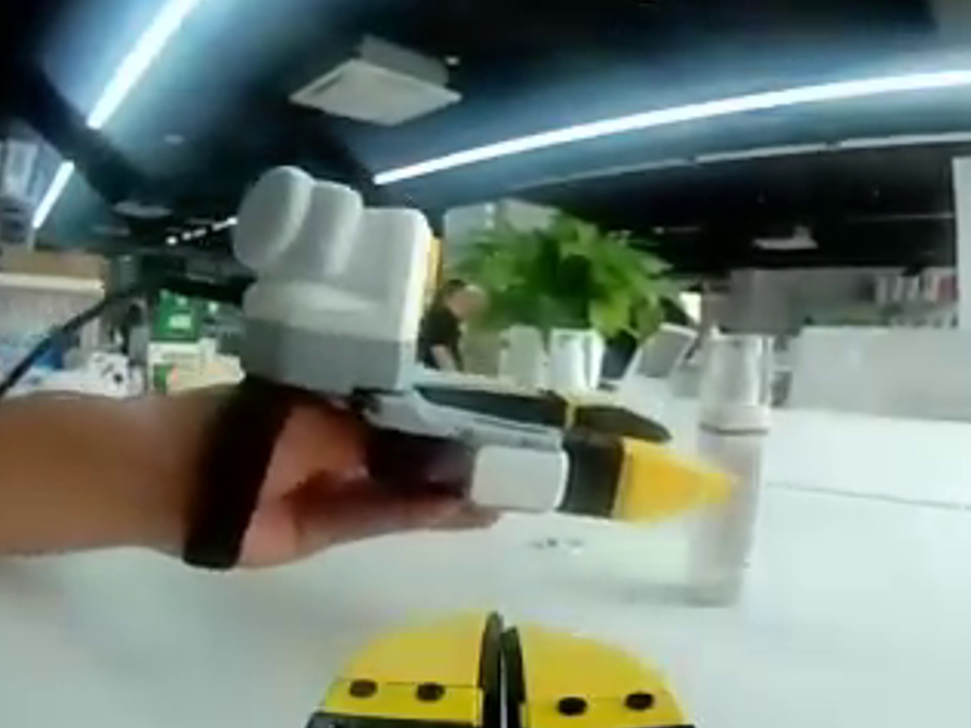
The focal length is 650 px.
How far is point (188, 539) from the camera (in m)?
0.206
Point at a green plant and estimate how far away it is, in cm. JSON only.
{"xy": [560, 284], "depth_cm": 98.2}
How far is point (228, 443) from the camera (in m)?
0.205
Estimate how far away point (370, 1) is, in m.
3.253
